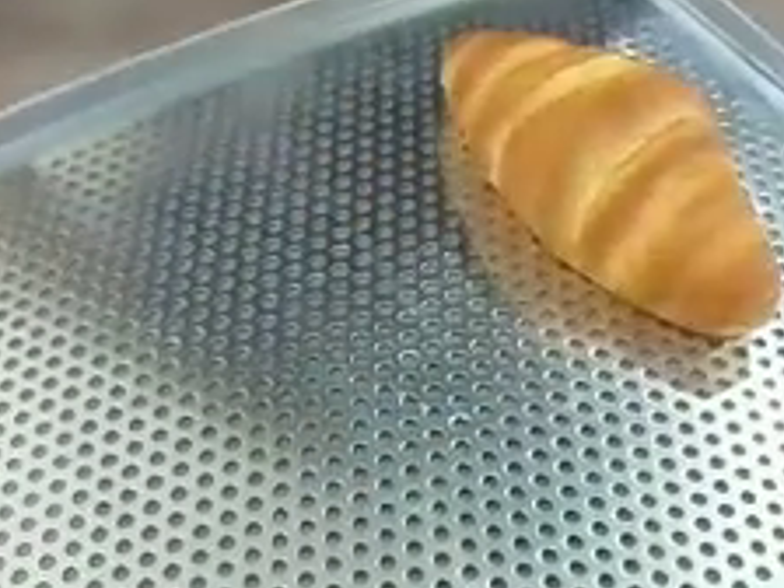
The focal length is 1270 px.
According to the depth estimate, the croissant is 35.8 centimeters from the camera.
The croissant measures 6.7 centimeters across.
